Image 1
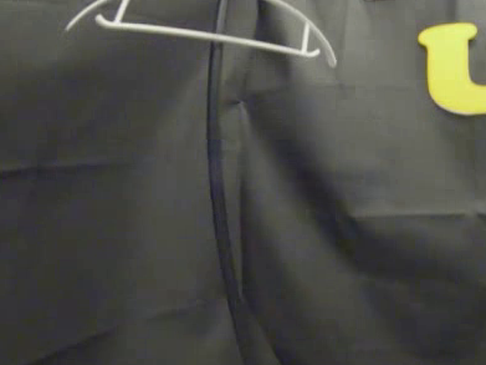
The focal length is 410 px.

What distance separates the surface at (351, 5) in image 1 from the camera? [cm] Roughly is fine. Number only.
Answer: 118
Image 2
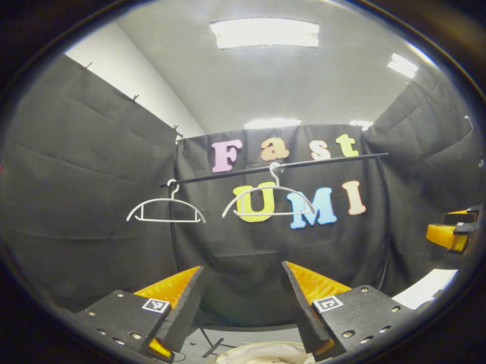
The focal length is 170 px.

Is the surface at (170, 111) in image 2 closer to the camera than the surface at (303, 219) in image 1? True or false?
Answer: false
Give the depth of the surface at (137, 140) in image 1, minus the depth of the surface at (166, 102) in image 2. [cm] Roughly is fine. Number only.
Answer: -113
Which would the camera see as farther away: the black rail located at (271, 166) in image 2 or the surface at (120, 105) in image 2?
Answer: surface at (120, 105) in image 2
